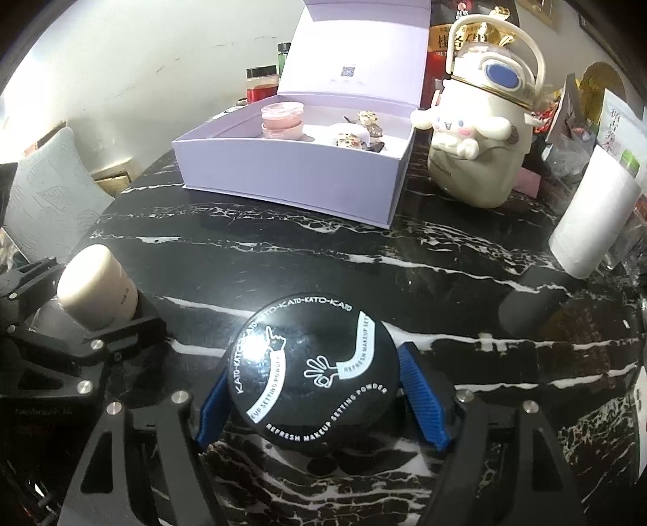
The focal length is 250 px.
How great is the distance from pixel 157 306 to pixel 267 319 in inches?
3.85

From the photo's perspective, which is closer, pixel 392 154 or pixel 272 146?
pixel 272 146

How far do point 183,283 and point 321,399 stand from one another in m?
0.127

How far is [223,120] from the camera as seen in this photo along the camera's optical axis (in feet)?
0.801

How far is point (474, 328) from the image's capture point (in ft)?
0.427

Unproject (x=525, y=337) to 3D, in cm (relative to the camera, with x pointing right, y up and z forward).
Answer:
(13.8, -3.9, 12.2)

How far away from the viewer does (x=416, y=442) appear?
0.093 metres

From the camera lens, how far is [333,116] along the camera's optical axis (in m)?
0.321

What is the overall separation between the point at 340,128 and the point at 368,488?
11.88 inches

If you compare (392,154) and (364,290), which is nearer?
(364,290)

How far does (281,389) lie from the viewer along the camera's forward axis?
84 mm

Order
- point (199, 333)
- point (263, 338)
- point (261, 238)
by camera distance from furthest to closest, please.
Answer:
point (261, 238)
point (199, 333)
point (263, 338)

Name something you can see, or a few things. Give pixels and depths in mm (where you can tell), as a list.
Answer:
- grey cushion (49, 190)
- cream cartoon-dog bottle (477, 134): 138 mm
- black setting-powder compact (313, 368): 88 mm
- white paper roll (595, 223)

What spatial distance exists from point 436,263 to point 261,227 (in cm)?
13.4

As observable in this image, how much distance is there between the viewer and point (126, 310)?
4.90 inches

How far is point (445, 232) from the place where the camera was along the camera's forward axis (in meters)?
0.184

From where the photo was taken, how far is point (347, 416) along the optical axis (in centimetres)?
7.8

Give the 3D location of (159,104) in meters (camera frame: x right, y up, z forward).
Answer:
(-0.476, 0.517, 0.475)
